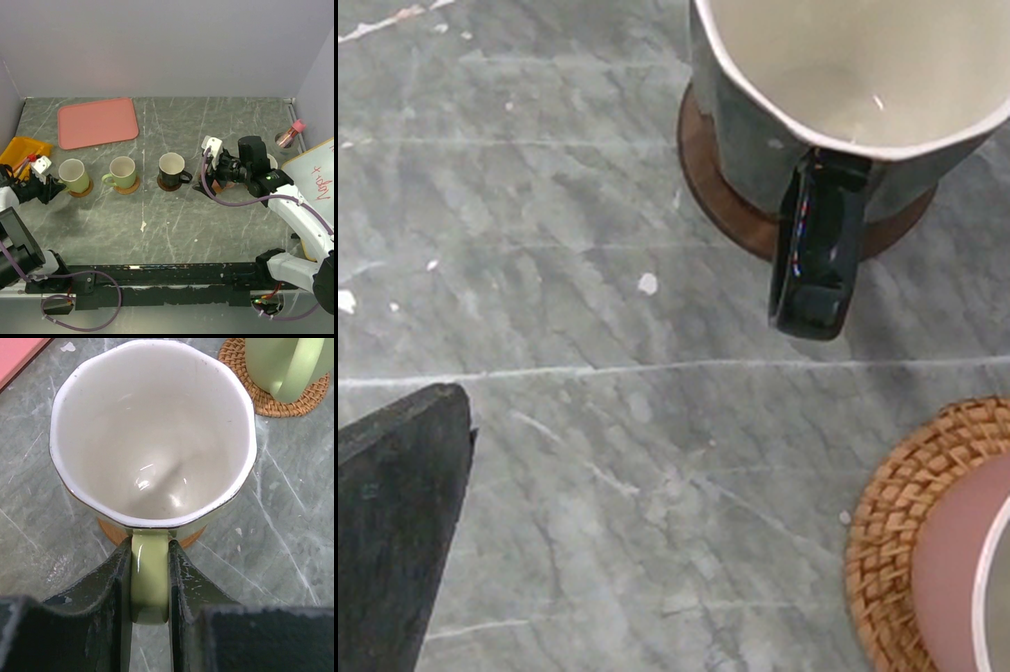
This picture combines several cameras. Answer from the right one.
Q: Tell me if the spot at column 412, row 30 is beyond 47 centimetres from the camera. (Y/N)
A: N.
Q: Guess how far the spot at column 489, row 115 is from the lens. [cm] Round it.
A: It's 33 centimetres away.
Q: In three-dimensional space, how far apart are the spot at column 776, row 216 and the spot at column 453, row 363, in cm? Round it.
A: The distance is about 11 centimetres.
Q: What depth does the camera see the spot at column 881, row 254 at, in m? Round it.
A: Around 0.32 metres.
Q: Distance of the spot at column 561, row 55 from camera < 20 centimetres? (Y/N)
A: N.
